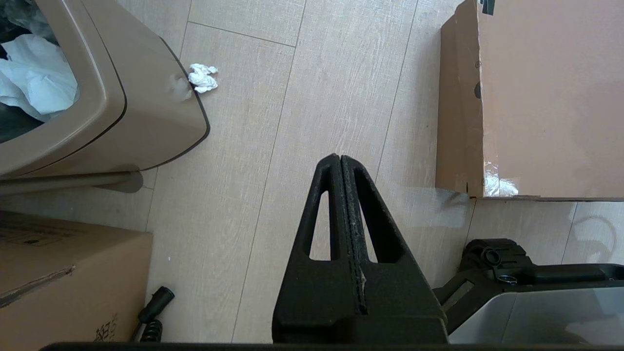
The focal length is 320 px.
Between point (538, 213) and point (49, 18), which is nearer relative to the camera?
point (49, 18)

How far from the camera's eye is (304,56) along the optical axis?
0.650 m

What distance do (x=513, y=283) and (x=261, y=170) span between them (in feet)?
1.569

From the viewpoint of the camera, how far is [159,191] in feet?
2.182

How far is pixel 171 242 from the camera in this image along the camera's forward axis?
670 millimetres

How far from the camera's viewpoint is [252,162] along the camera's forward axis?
2.166 feet

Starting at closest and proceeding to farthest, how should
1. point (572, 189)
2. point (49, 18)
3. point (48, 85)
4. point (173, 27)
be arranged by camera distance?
point (49, 18), point (48, 85), point (572, 189), point (173, 27)

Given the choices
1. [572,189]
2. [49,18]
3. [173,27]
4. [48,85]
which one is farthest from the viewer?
[173,27]

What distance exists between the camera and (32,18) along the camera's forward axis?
426 mm

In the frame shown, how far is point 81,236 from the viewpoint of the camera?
0.590 meters

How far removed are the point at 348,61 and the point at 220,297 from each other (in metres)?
0.567

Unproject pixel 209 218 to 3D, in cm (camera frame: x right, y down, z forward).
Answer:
(-21.8, 8.3, 66.6)

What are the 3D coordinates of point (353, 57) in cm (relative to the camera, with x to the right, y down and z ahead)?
(8.4, -25.4, 65.2)

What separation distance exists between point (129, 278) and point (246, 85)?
0.446 meters

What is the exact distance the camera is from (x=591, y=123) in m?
0.489

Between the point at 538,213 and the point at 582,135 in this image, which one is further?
the point at 538,213

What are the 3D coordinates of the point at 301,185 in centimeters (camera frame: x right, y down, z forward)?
(-2.5, 1.1, 66.1)

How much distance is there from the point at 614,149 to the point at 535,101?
146 millimetres

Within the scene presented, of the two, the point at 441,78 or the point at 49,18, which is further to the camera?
the point at 441,78

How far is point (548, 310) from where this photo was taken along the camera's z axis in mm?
418

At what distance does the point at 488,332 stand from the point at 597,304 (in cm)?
16.1

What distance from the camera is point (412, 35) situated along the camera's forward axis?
0.650 metres

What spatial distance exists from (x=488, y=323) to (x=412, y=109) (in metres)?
0.420
